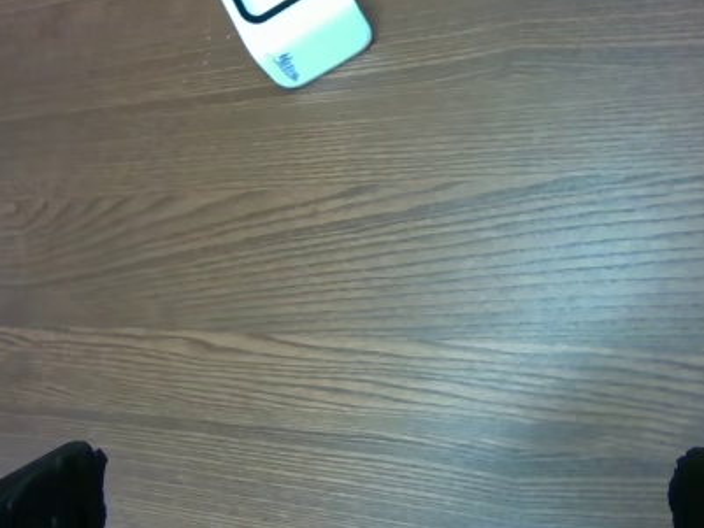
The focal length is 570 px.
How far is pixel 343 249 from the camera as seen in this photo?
0.451m

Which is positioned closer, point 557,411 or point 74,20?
point 557,411

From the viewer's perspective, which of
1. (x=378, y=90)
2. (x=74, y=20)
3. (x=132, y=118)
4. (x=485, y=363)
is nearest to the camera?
(x=485, y=363)

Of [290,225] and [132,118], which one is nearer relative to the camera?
[290,225]

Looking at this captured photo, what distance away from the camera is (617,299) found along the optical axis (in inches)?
14.61

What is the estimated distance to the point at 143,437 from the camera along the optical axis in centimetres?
49.6

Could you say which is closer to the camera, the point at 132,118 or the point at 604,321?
the point at 604,321

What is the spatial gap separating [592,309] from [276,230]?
0.254 metres

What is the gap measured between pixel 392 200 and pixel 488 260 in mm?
89

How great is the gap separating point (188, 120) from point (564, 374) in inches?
15.17

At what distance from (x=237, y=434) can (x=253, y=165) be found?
222 millimetres

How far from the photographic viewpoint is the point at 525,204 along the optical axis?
15.87 inches

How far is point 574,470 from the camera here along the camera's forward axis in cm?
36.6

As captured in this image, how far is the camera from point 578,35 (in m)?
0.406

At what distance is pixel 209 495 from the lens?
465mm

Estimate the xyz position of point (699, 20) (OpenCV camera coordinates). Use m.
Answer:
(0.242, -0.170, 0.375)

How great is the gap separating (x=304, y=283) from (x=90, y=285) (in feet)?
0.707

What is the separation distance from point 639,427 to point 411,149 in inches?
10.09

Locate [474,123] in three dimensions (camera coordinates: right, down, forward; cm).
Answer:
(9.4, -10.6, 42.6)

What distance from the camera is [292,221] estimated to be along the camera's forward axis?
472 mm

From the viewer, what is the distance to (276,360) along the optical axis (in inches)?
18.09

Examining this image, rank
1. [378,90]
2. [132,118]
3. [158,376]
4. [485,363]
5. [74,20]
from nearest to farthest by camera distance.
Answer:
1. [485,363]
2. [378,90]
3. [158,376]
4. [132,118]
5. [74,20]

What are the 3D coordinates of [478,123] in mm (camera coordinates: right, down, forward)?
(96, -106, 424)
